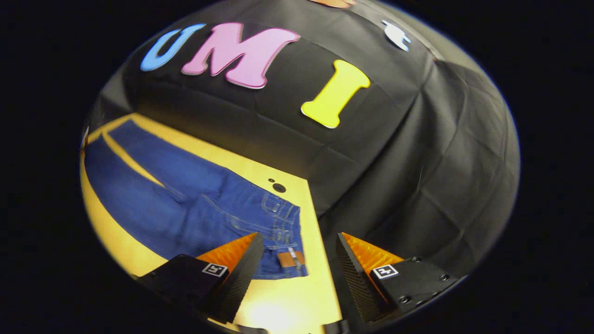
- what is distance of the jeans at column 185, row 204 to the camera
Report lengths in centimetres. Return JSON.
- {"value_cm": 27.2}
- the depth at the waist at column 283, row 232 (centimetres)? Return JSON.
- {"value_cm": 36.6}
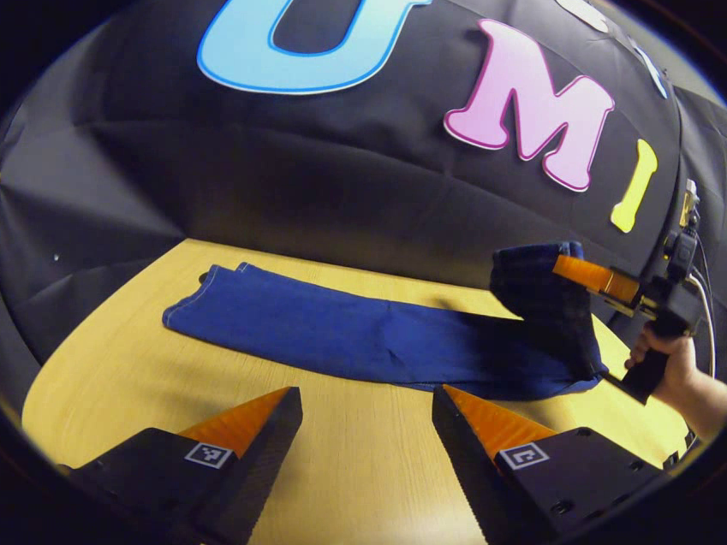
- what is distance of the cuffs at column 199, row 299 to the camera
Report lengths in centimetres. Return JSON.
- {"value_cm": 36.1}
- the depth at pixel column 253, row 80 (centimetres)? Return JSON.
- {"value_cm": 28.1}
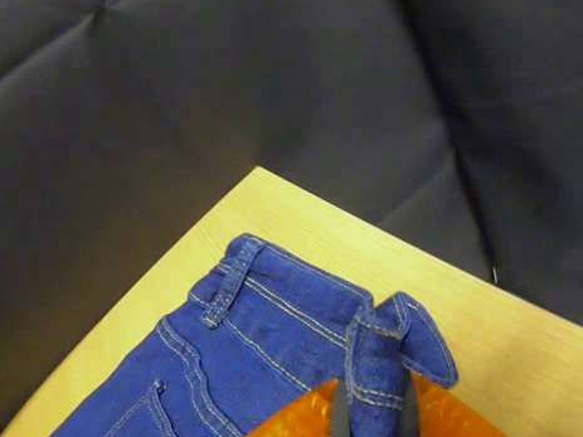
- what is distance of pixel column 549, row 77 to the camera
Report lengths in centimetres. Return JSON.
- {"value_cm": 39.7}
- the depth at pixel column 549, row 221 (centimetres)? Return JSON.
- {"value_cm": 53.4}
